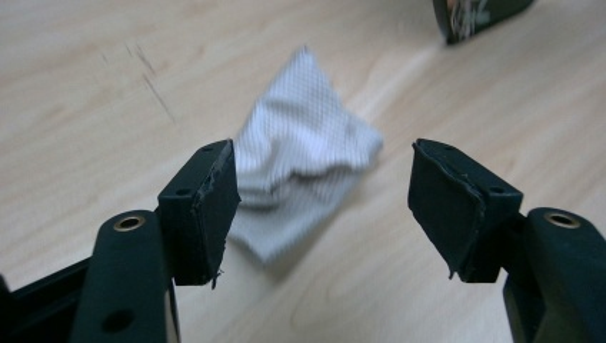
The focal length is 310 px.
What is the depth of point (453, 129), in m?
0.218
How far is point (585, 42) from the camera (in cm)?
27.3
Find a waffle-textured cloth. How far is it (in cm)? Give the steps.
Position in the image: (306, 146)
Opposite edges: (231, 236), (339, 101)
Size in the image = sqrt((339 - 231)^2 + (236 - 101)^2) = 173 px
True size: about 10.2 cm
Depth = focal length * true size / size in the image = 310 * 10.2 / 173 = 18.3 cm
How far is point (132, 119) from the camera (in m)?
0.223
